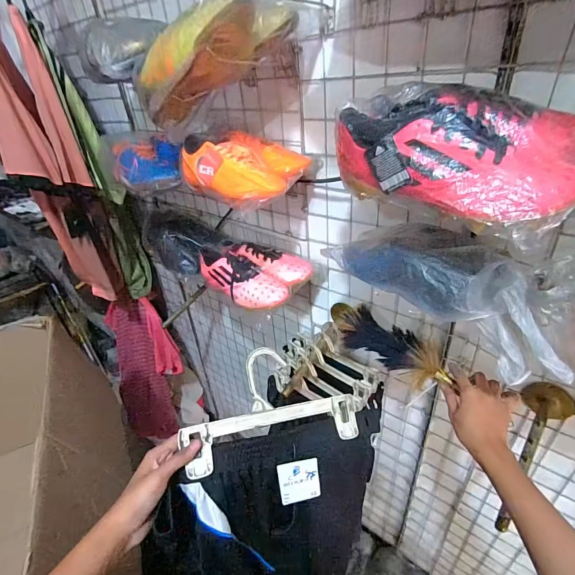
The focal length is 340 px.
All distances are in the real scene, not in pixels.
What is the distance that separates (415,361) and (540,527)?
0.885ft

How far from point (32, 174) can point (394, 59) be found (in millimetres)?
792

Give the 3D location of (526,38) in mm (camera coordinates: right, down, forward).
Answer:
(275, -286, 419)

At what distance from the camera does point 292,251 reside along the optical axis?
2.680 ft

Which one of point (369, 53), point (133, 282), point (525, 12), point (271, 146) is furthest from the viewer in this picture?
point (133, 282)

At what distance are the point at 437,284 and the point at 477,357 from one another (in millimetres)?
275

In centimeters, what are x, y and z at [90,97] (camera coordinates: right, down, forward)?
(-63.2, -60.4, 114.6)

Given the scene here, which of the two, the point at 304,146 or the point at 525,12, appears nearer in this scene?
the point at 525,12

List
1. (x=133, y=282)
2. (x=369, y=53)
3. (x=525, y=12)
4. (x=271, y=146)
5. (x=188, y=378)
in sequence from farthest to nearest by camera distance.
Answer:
(x=188, y=378) > (x=133, y=282) > (x=271, y=146) > (x=369, y=53) > (x=525, y=12)

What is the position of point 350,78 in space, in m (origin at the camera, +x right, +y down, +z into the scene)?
(0.101, -0.333, 0.577)

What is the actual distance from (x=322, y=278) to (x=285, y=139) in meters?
0.307

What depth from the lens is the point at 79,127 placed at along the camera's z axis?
876mm

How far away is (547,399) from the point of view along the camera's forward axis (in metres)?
0.584

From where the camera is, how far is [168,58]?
1.726 feet

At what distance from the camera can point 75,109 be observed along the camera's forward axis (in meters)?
0.862

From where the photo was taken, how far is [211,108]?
2.577ft

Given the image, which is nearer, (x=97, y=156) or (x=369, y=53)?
(x=369, y=53)

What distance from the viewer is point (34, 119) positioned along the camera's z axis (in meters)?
0.803

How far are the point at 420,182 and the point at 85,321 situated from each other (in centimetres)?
239.7

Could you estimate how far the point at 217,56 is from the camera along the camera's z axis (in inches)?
20.15

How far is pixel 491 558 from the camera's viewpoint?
2.813ft

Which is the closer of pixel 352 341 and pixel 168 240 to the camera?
pixel 352 341

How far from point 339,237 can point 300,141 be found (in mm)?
201
